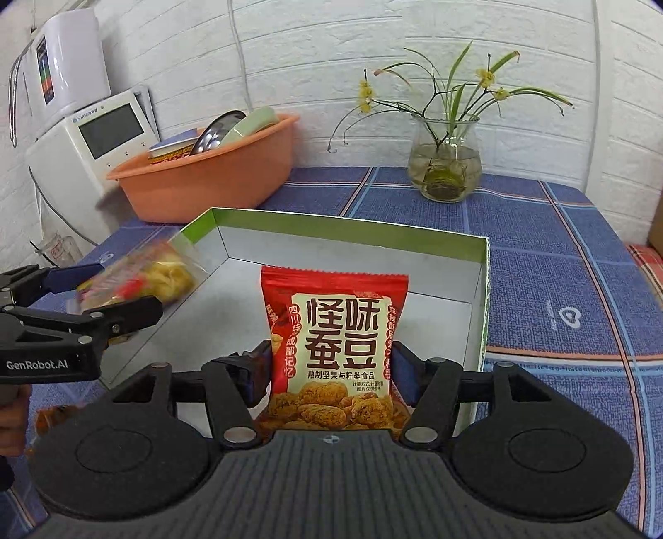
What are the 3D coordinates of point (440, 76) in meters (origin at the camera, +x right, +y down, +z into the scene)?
(0.178, -0.320, 0.419)

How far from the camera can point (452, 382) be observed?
3.08 inches

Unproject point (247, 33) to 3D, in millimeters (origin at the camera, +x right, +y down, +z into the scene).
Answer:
(-169, -460, 456)

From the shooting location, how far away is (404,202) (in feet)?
1.413

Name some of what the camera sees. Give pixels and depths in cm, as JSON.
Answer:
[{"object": "white appliance", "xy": [91, 137], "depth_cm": 48.2}, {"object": "red snack bag", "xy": [336, 344], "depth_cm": 12.5}]

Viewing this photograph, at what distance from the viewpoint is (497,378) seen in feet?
0.250

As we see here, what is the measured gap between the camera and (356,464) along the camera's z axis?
0.159ft

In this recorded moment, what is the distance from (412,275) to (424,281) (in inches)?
0.48

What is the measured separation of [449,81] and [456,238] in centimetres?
31.8

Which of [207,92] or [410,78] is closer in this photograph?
[410,78]

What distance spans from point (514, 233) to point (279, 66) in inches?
19.59

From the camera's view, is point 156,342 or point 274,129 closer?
point 156,342

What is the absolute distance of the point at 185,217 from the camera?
0.443 meters

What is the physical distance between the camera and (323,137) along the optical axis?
0.560m

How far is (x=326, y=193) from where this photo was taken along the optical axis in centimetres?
48.8

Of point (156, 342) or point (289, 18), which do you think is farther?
point (289, 18)

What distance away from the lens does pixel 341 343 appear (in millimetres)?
125

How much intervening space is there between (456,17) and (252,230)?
0.462 metres
